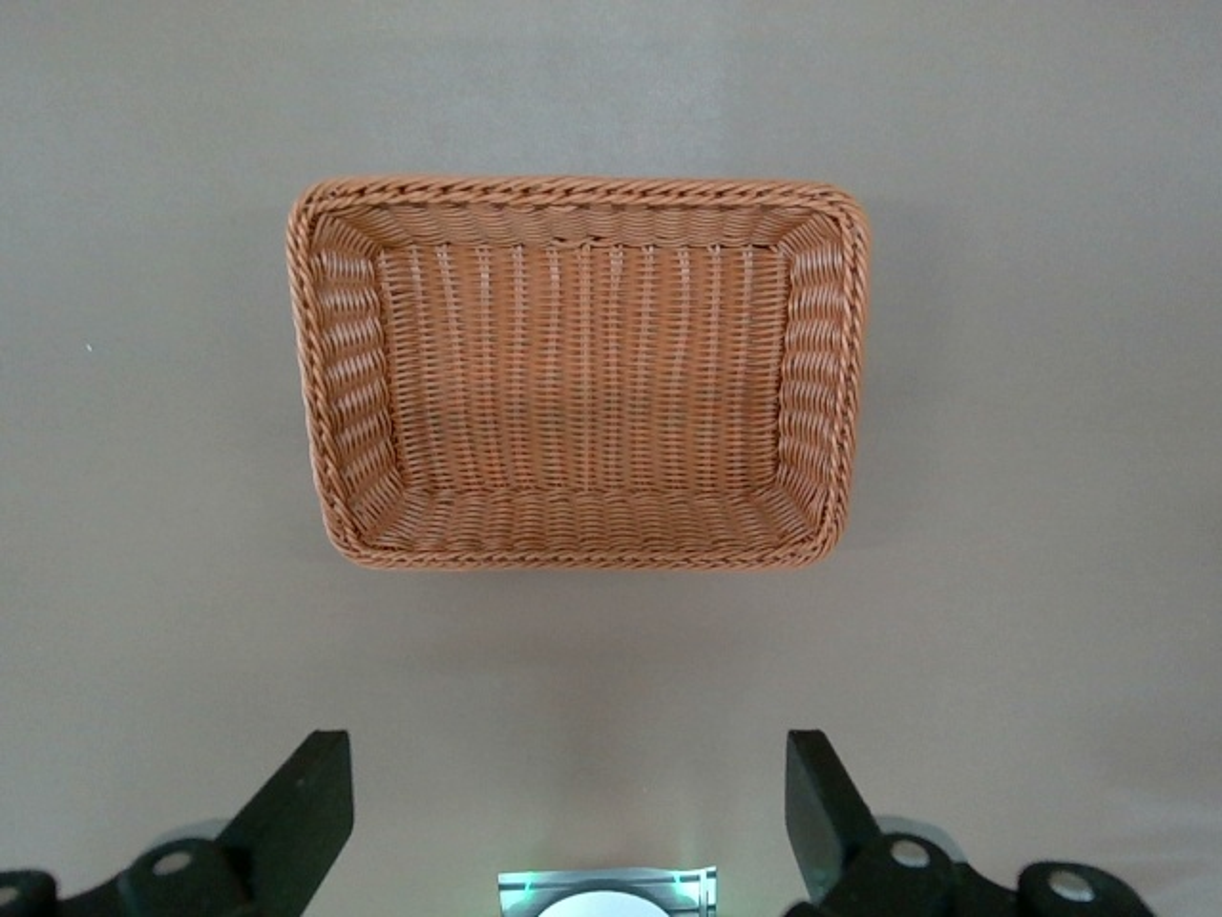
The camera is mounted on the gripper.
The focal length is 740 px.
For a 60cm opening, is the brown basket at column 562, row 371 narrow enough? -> yes
